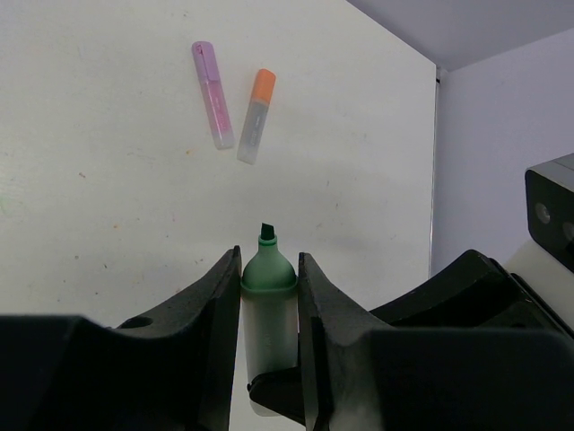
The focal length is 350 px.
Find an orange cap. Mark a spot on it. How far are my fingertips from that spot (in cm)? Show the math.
Where the fingertips would meet: at (271, 259), depth ≈ 14.9 cm
Orange cap: at (264, 84), depth ≈ 43.2 cm
Ahead = object depth - fingertip depth = 43.2 - 14.9 = 28.3 cm
Right of the fingertips ≈ -2.1 cm
Down from the fingertips ≈ -18.1 cm
Distance = √(ahead² + right² + down²) = √(28.3² + (-2.1)² + (-18.1)²) = 33.7 cm
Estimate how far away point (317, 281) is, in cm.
10.7
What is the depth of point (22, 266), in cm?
29.5
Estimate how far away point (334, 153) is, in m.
0.527
